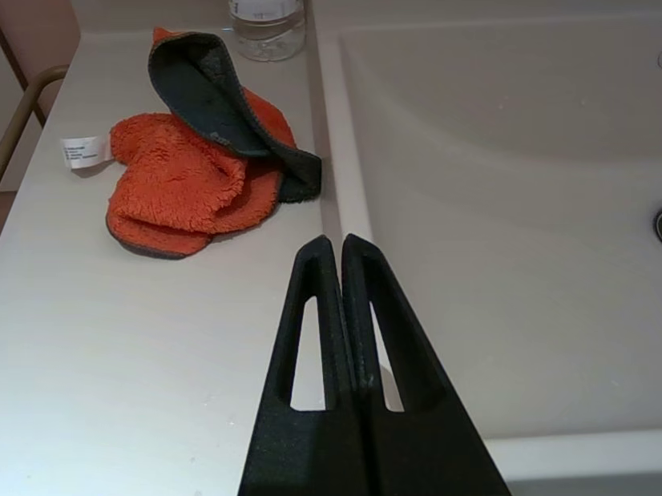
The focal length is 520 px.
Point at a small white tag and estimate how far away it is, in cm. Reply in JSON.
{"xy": [85, 150], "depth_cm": 37.1}
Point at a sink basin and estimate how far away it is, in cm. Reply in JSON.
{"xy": [526, 127], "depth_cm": 44.7}
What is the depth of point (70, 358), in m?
0.29
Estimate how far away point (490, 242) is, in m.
0.40
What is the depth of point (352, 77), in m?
0.40
